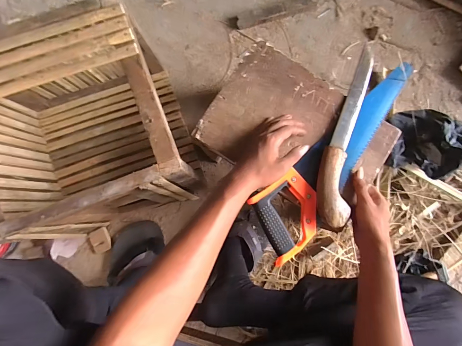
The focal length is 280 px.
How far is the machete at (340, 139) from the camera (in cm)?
51.1
